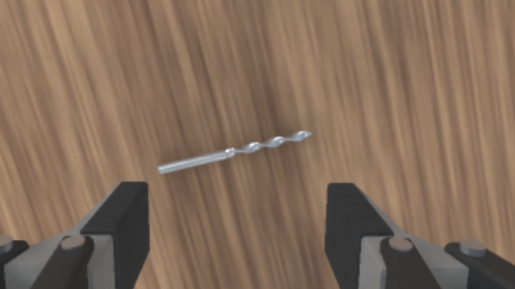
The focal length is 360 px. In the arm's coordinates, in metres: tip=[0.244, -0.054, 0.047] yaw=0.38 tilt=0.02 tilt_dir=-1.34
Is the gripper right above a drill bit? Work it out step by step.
Drill bit: at (228, 152)
Going straight down, the gripper lands at: (238, 173)
Gap right in the picture ~ -0.004 m
Gap up in the picture ~ 0.010 m
Picture right, in the arm's axes = (cos(yaw), sin(yaw)) = (cos(0.38), sin(0.38)) = (0.929, 0.371)
Picture up, in the arm's axes = (-sin(yaw), cos(yaw)) = (-0.371, 0.929)
Move = gap right * picture right + gap up * picture up = -0.004 * (0.929, 0.371) + 0.010 * (-0.371, 0.929) = (-0.007, 0.008) m
Goal = tip + move = (0.244, -0.054) + (-0.007, 0.008) = (0.237, -0.046) m
Length of the move = sqrt((-0.007)**2 + 0.008**2) = 0.011 m
Lined up (within 0.02 m)? 0.011 < 0.02, so yes
